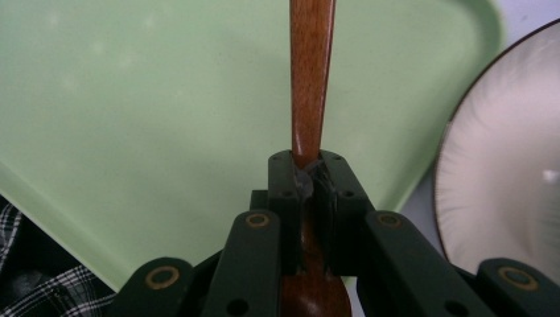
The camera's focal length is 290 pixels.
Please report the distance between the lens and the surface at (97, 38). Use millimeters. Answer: Around 204 mm.
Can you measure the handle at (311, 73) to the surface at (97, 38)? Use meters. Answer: Roughly 0.197 m.
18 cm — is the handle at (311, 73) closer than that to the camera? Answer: yes
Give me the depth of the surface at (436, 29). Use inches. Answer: Depth: 6.5 in.
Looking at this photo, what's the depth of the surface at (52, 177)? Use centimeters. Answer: Approximately 20.6 cm.
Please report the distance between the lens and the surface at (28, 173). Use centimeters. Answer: Depth: 21.0 cm.
